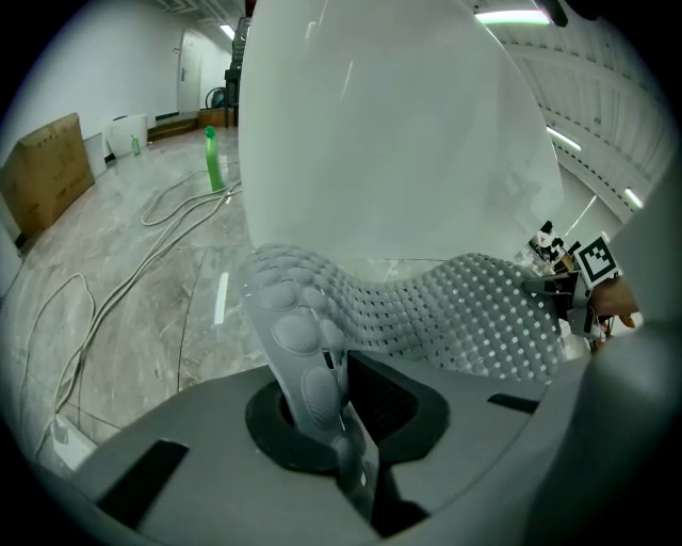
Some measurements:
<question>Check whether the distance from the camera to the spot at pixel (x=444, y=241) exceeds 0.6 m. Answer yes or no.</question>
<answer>No</answer>
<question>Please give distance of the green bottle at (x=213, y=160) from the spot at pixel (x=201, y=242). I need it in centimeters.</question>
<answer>Roughly 32.8 cm</answer>
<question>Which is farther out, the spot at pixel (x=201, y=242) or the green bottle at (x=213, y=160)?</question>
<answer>The green bottle at (x=213, y=160)</answer>
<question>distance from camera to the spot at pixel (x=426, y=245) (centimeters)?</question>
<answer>Roughly 45.4 cm</answer>
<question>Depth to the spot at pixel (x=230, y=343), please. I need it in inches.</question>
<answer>Roughly 8.7 in</answer>
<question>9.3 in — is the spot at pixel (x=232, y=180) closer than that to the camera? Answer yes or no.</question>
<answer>No</answer>
